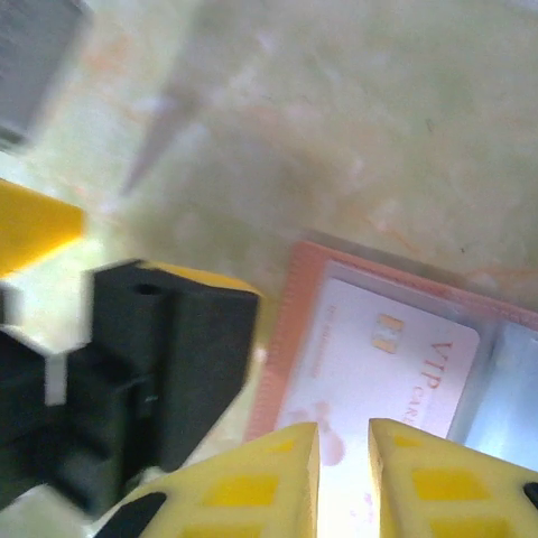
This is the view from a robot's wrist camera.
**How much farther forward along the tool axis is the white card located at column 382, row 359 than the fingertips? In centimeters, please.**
4.7 centimeters

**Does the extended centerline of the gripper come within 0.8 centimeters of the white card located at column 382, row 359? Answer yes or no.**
no

